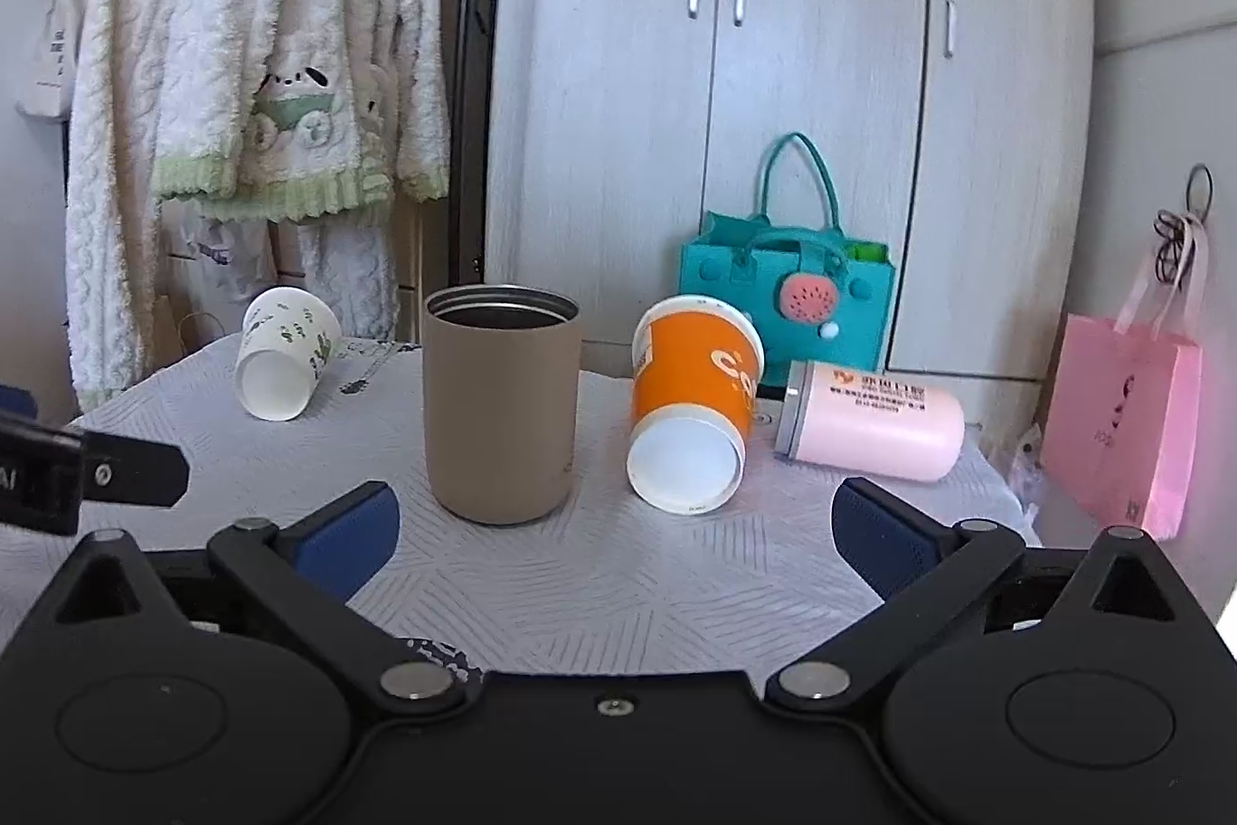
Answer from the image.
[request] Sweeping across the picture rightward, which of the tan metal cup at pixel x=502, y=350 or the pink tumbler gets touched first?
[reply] The tan metal cup
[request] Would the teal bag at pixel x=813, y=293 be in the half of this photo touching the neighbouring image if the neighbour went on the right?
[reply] Yes
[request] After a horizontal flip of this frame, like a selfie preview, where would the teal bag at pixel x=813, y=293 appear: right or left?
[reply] Left
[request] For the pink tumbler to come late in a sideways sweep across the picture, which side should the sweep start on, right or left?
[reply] Left
